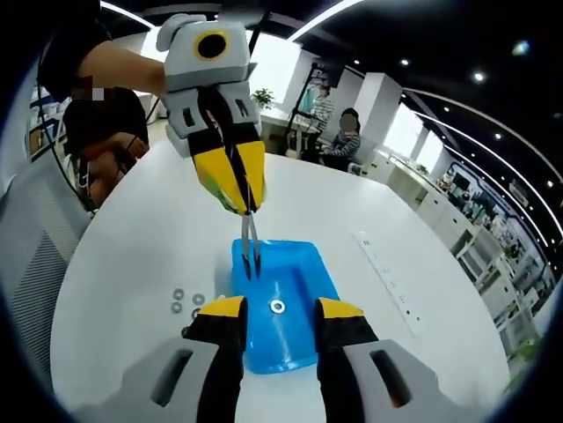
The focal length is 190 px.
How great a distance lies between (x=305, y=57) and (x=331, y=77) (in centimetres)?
285.3

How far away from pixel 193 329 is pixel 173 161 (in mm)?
510

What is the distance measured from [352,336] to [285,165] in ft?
2.108

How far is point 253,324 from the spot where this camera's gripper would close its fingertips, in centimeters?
10.7

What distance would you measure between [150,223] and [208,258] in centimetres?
12.7

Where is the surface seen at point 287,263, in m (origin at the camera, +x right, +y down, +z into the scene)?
(0.007, 0.074, 0.282)

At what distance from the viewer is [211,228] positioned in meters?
0.305

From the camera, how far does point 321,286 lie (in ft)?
0.772

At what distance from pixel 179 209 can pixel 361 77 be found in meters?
5.007

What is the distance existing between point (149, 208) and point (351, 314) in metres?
0.359

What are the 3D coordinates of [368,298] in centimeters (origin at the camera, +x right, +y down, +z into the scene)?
(15.1, 14.7, 27.9)

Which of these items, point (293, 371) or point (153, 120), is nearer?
point (293, 371)

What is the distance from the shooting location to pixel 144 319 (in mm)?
146

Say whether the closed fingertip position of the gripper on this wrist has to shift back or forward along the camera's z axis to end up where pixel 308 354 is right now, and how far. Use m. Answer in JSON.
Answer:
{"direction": "forward", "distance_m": 0.053}

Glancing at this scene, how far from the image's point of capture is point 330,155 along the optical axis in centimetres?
200.7

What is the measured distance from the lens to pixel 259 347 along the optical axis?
0.568ft

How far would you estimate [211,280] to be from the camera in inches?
8.98

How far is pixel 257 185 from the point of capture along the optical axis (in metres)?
0.118

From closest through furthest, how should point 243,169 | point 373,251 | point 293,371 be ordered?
point 243,169, point 293,371, point 373,251

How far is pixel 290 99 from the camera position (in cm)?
364.1

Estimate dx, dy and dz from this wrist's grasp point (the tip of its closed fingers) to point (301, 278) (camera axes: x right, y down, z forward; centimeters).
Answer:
(2.5, 3.7, 14.9)

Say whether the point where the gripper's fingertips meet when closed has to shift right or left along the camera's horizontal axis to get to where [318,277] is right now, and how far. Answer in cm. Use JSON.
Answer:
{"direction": "right", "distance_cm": 4.5}

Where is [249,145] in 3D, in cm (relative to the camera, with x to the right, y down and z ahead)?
(-2.3, -4.9, 12.3)

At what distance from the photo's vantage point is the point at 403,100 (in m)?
3.471

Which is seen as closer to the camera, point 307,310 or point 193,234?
point 307,310

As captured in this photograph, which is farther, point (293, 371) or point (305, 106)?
point (305, 106)

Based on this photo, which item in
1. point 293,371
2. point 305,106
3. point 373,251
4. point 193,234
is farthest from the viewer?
point 305,106
